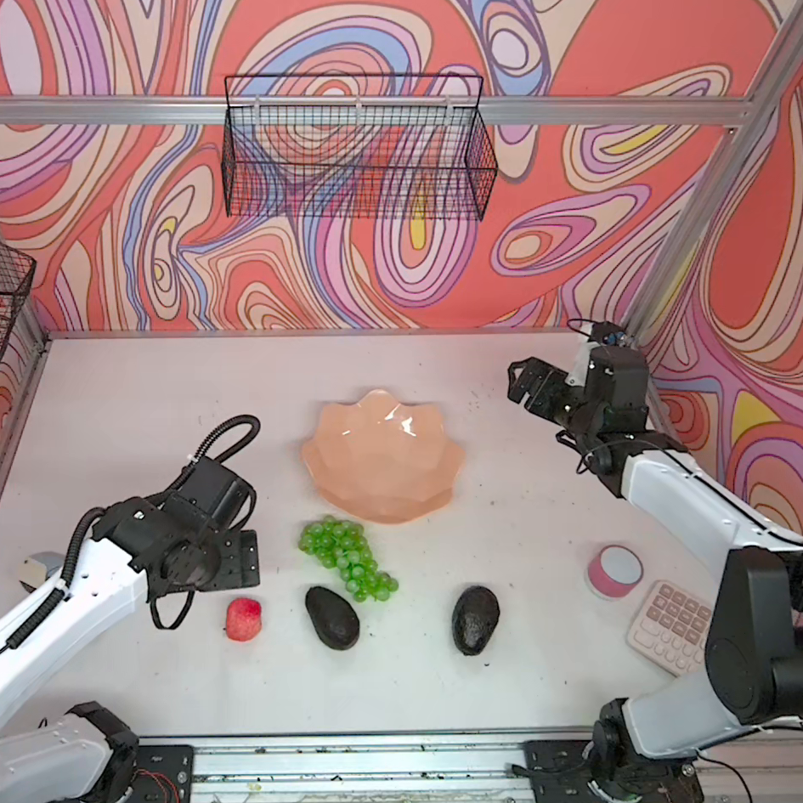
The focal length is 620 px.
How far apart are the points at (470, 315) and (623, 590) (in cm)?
57.2
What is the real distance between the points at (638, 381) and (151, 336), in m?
0.915
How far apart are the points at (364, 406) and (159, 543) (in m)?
0.579
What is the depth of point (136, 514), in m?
0.563
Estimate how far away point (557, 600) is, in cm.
89.2
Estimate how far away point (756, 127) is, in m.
0.930
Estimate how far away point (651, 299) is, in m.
1.210
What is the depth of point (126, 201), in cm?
105.9
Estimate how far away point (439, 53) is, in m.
0.890
